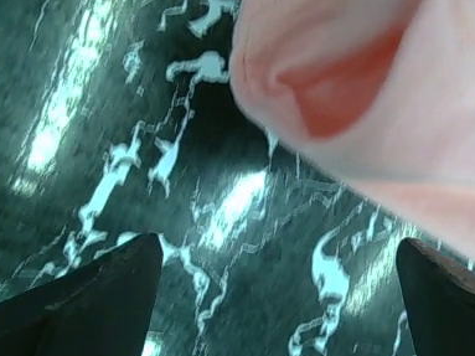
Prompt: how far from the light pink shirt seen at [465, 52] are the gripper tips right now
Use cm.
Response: From the fingertips, the distance to the light pink shirt seen at [465, 52] comes to 9.7 centimeters.

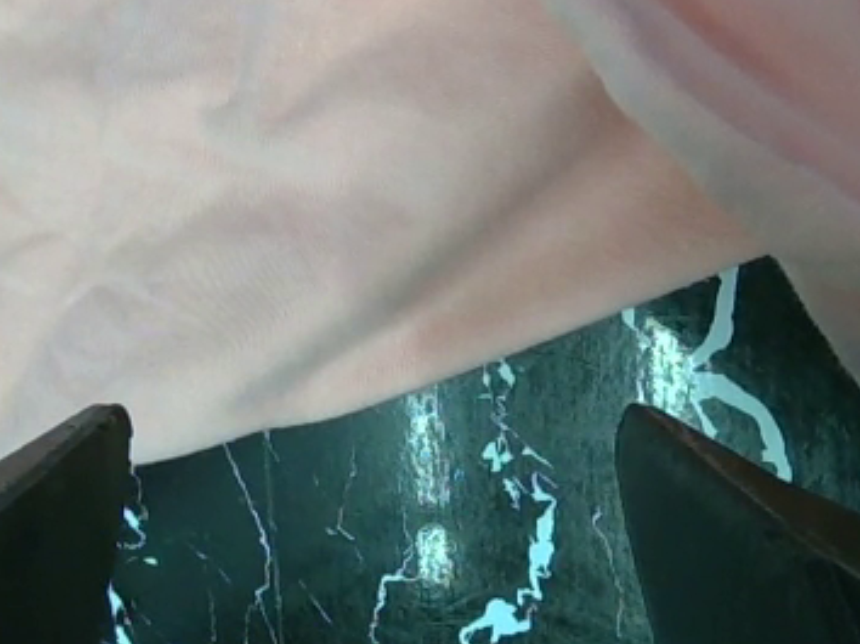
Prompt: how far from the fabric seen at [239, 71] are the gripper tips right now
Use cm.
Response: From the fingertips, the distance to the fabric seen at [239, 71] comes to 10.5 centimeters.

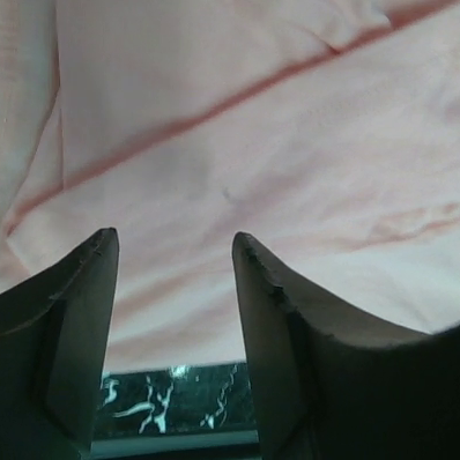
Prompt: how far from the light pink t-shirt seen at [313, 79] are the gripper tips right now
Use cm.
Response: From the fingertips, the distance to the light pink t-shirt seen at [313, 79] comes to 8.3 centimeters.

